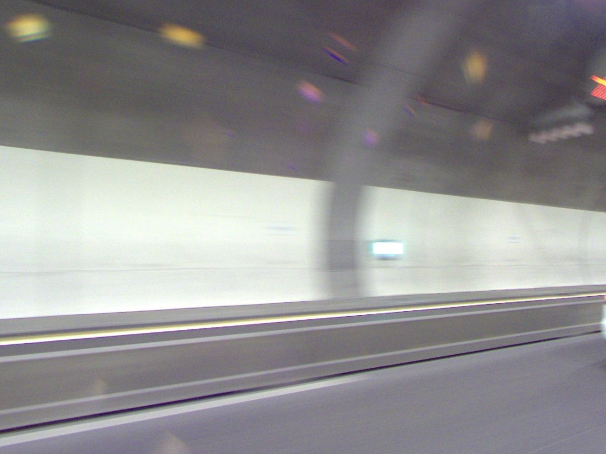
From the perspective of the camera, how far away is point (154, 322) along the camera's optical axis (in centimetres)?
773

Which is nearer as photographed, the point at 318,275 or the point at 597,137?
the point at 318,275

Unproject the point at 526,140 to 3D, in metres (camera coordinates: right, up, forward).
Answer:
(6.95, 2.59, 15.15)

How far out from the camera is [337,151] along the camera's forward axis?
11.8 metres

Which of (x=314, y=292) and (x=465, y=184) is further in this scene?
(x=465, y=184)

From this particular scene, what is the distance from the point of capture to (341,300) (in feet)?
37.9

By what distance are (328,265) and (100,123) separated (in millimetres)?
6537

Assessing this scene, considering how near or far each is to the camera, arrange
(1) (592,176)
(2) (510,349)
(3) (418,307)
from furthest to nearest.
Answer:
(1) (592,176) > (3) (418,307) > (2) (510,349)

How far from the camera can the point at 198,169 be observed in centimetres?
983

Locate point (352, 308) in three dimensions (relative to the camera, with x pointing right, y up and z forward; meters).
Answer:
(1.10, -1.78, 10.46)

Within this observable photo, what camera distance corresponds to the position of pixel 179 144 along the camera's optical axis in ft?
30.8

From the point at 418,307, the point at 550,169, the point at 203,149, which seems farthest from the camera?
the point at 550,169

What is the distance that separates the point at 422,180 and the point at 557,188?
7.20m

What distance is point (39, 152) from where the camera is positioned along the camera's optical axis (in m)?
7.97

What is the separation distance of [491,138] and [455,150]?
138 centimetres

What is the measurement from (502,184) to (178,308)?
11762mm

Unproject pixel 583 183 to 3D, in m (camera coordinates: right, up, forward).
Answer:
(10.81, 1.57, 18.84)

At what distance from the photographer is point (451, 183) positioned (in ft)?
47.7

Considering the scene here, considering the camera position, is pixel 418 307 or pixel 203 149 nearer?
pixel 203 149

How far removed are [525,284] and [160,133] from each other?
1405 centimetres

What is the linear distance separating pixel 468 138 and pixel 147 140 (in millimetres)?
9325

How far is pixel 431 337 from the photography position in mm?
6254

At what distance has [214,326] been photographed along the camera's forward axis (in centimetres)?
779
